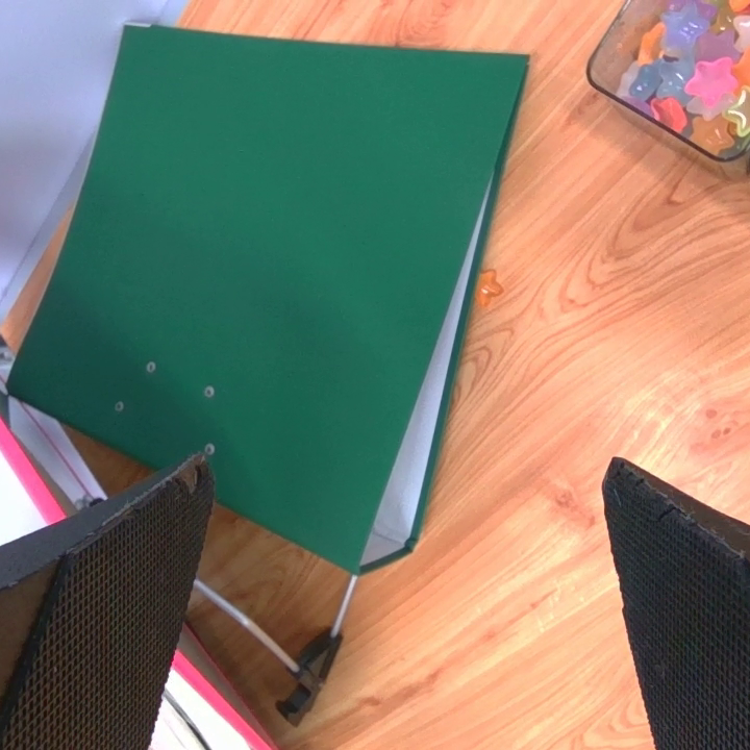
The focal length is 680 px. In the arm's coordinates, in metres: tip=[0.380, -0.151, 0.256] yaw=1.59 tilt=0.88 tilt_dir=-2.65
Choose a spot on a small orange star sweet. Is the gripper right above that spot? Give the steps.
Small orange star sweet: at (490, 288)
Going straight down, the gripper lands at: (626, 371)
Offset right in the picture ≈ -0.078 m
Offset up in the picture ≈ 0.045 m
Picture right, in the arm's axes = (cos(yaw), sin(yaw)) = (cos(1.59), sin(1.59)) = (-0.019, 1.000)
Picture up, in the arm's axes = (-sin(yaw), cos(yaw)) = (-1.000, -0.019)
Move = offset right · picture right + offset up · picture up = -0.078 · (-0.019, 1.000) + 0.045 · (-1.000, -0.019) = (-0.044, -0.079) m
New position = tip + move = (0.380, -0.151) + (-0.044, -0.079) = (0.336, -0.230) m
Length of the move = √((-0.044)² + (-0.079)²) = 0.090 m
Lined up (within 0.02 m)? 0.090 ≥ 0.02, so no
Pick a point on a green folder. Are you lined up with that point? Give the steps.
Green folder: at (245, 336)
Going straight down, the gripper lands at: (626, 371)
Offset right in the picture ≈ -0.211 m
Offset up in the picture ≈ 0.014 m
Picture right, in the arm's axes = (cos(yaw), sin(yaw)) = (cos(1.59), sin(1.59)) = (-0.019, 1.000)
Picture up, in the arm's axes = (-sin(yaw), cos(yaw)) = (-1.000, -0.019)
Move = offset right · picture right + offset up · picture up = -0.211 · (-0.019, 1.000) + 0.014 · (-1.000, -0.019) = (-0.010, -0.211) m
New position = tip + move = (0.380, -0.151) + (-0.010, -0.211) = (0.370, -0.362) m
Length of the move = √((-0.010)² + (-0.211)²) = 0.211 m
Lined up (within 0.02 m)? 0.211 ≥ 0.02, so no
